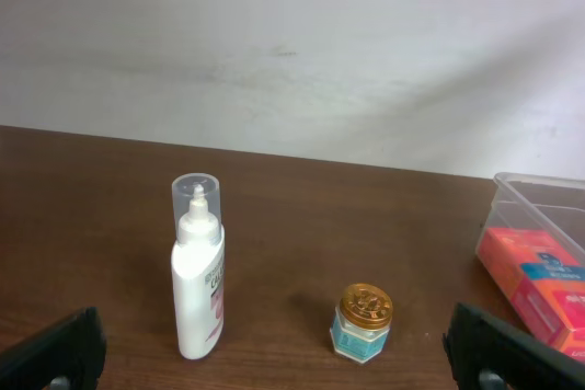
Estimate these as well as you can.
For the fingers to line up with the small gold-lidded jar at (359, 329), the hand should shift 6.0 centimeters to the right.
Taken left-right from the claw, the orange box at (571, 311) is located 23.9 centimeters to the right.
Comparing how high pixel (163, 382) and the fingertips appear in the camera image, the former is lower.
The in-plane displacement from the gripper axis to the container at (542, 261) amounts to 25.7 centimeters to the right and 13.5 centimeters down.
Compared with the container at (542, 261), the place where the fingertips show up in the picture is lower.
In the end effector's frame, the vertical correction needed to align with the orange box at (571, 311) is 13.8 centimeters down.
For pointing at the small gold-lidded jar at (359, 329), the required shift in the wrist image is down.
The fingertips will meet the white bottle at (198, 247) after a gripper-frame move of 5.1 centimeters to the left, 5.5 centimeters down and 11.8 centimeters forward.
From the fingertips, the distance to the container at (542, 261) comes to 36.0 centimeters.
